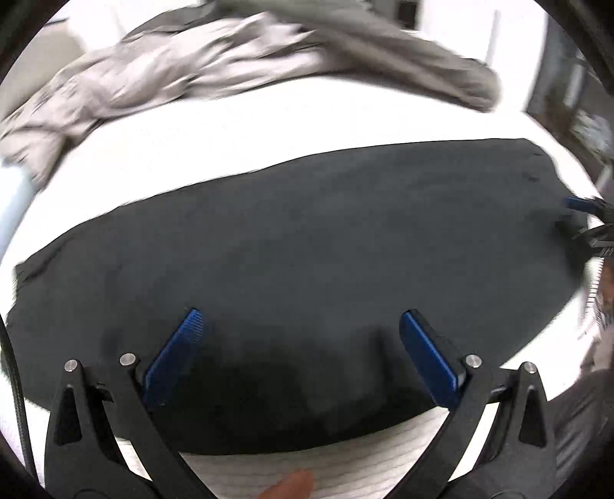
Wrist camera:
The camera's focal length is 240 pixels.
Q: Are the camera and the surface at [397, 294] separated by more than 10 centimetres? Return JSON.
A: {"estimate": true}
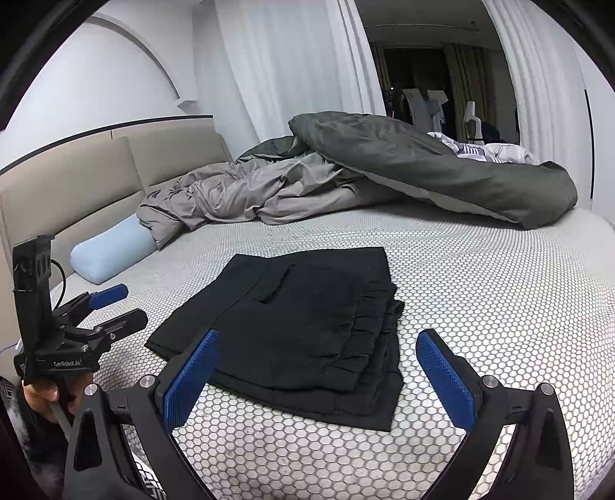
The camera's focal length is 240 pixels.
Q: Are the camera and the surface at [469, 415] separated by more than 2.1 centimetres? Return JSON.
A: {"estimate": true}
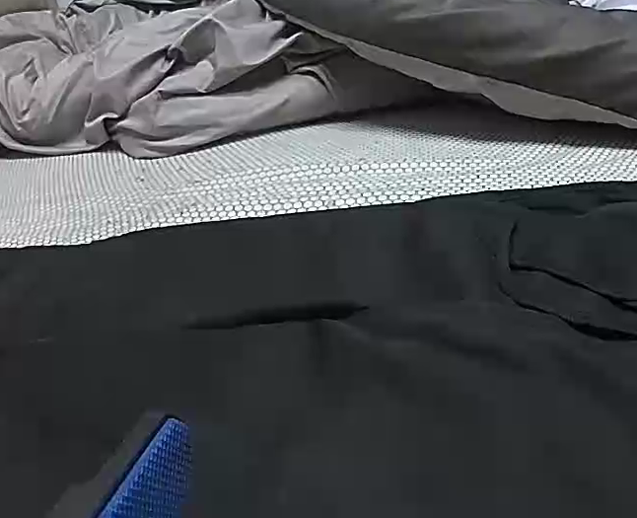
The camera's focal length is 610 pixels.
Q: Are the camera and the surface at [148, 489] separated by more than 20 centimetres? Return JSON.
A: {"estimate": false}
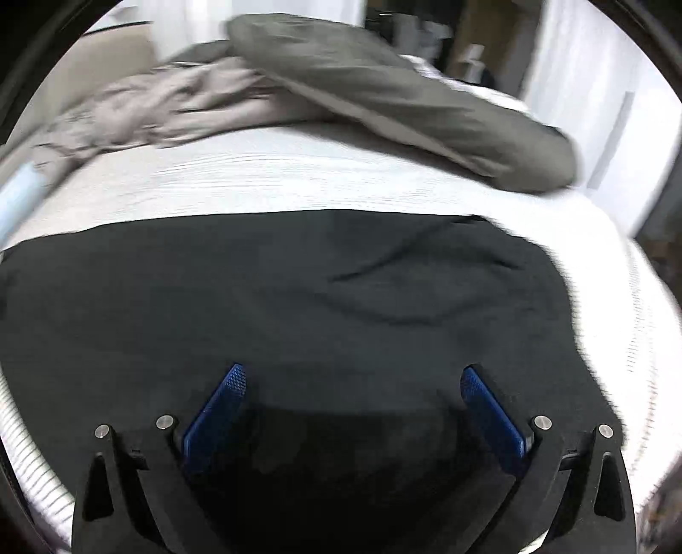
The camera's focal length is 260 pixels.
Q: Are the camera and the surface at [259, 286] separated by more than 9.8 centimetres? Return JSON.
A: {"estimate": true}
